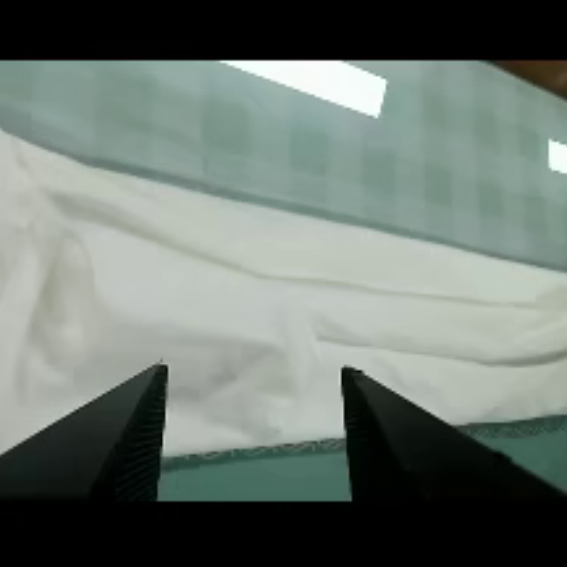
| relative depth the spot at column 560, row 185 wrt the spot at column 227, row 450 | 29.6 cm |
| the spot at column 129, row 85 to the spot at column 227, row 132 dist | 7.6 cm |
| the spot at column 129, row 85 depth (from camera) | 41.0 cm |
